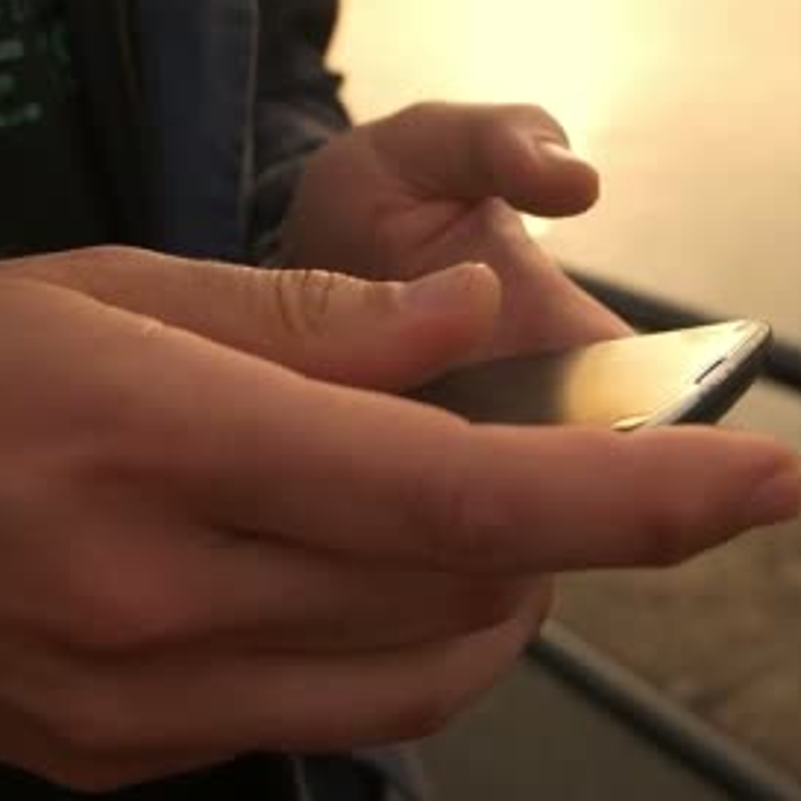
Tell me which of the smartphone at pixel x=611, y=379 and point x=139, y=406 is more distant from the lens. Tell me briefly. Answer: The smartphone at pixel x=611, y=379 is further away.
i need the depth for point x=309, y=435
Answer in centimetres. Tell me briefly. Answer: Depth: 20.9cm.
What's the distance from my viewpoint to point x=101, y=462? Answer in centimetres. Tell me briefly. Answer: Roughly 21.3cm from the viewpoint.
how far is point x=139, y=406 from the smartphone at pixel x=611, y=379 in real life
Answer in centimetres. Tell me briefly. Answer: roughly 10.8cm
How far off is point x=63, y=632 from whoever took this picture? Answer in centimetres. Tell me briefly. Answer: The depth is 21.7cm.
